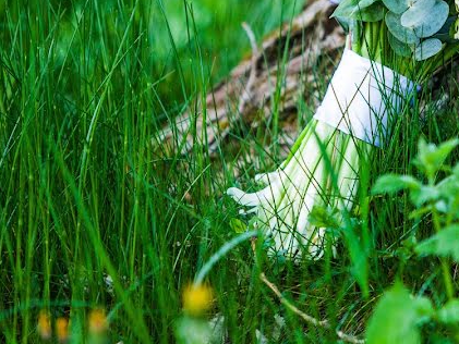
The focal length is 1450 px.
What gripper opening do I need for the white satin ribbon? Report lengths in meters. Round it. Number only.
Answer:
0.07
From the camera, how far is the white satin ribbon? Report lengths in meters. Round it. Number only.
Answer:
1.13
